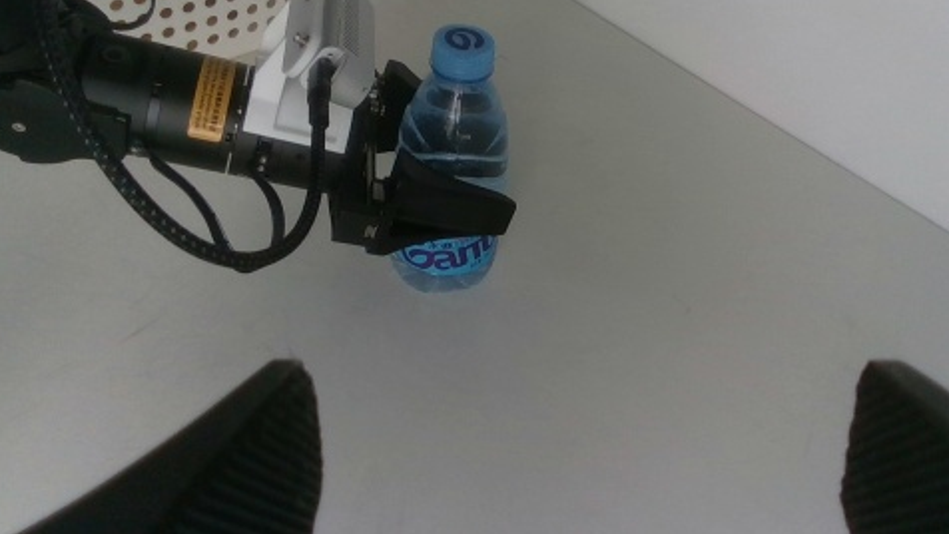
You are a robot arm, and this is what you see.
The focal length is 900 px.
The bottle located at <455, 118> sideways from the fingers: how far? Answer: left 5.1 cm
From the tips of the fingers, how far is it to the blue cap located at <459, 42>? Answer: about 34.5 cm
